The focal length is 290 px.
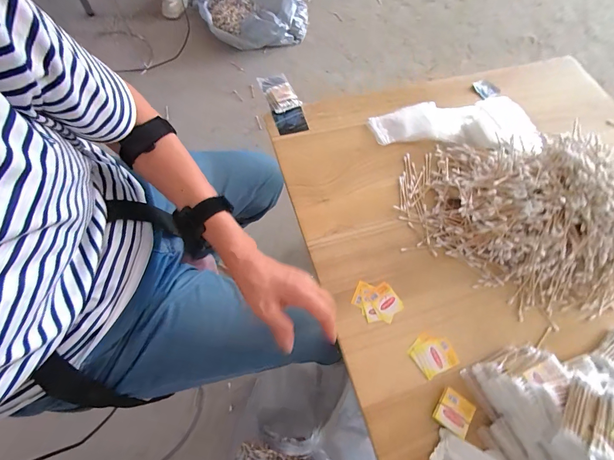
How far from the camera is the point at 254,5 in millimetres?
1360

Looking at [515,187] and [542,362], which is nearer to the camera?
[542,362]

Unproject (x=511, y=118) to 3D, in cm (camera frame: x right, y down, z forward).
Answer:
(40.0, -21.8, 57.6)

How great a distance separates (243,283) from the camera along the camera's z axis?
33.2cm

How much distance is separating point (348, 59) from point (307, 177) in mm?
1199

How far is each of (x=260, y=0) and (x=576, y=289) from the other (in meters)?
1.691

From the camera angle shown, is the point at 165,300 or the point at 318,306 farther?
the point at 165,300

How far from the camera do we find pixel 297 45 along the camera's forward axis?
4.647 ft

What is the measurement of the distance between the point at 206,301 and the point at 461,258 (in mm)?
404

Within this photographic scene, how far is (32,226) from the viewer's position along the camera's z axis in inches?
8.16

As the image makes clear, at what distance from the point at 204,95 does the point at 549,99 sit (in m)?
1.213

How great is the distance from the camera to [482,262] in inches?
18.74

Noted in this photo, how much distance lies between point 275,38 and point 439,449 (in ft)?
4.933

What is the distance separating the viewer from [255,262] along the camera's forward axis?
342 mm

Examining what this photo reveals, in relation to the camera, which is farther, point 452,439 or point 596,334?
point 596,334

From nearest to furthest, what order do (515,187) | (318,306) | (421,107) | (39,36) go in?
(39,36) < (318,306) < (515,187) < (421,107)

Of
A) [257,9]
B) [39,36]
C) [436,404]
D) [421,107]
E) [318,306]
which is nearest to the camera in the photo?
[39,36]

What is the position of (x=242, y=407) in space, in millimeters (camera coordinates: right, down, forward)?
(-179, 491, 814)

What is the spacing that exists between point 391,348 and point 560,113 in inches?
25.98

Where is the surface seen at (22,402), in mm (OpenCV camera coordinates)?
(-285, 173, 295)

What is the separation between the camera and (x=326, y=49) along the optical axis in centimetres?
147.6

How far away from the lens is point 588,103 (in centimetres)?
64.9

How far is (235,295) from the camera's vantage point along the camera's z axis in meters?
0.440
